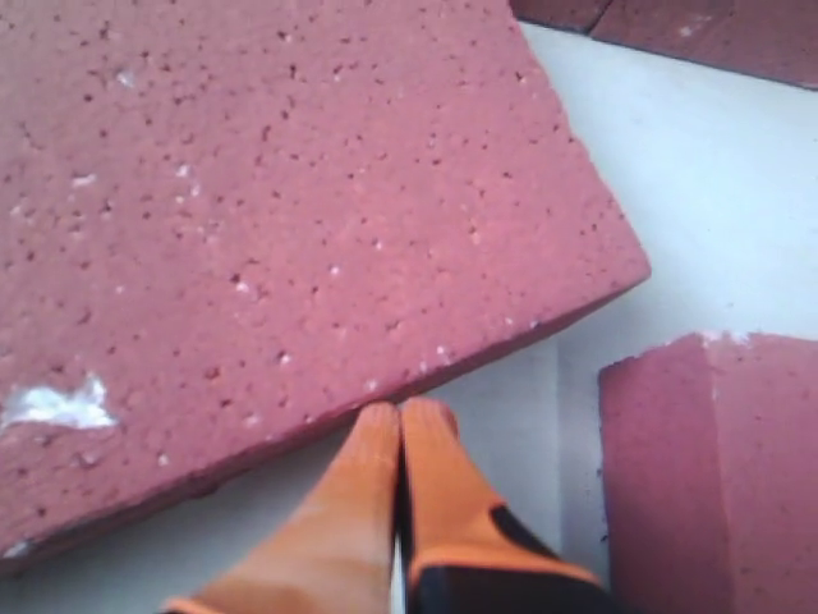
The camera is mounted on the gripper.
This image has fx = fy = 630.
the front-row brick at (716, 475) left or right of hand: right
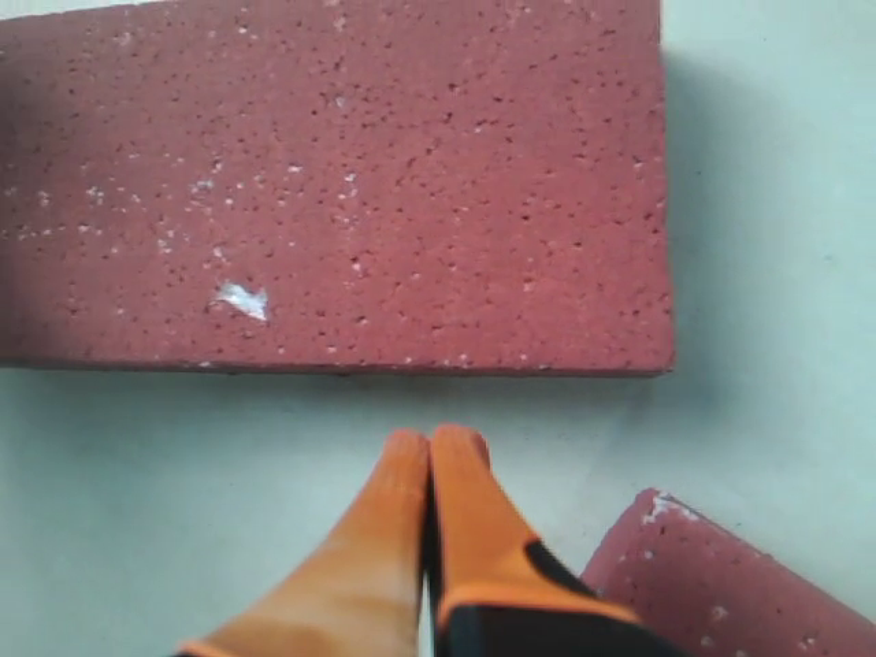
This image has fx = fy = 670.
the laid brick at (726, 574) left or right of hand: right
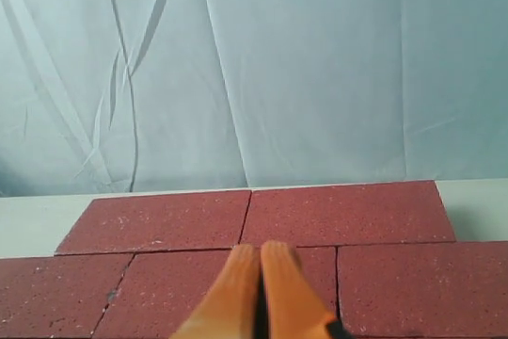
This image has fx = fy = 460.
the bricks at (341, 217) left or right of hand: right
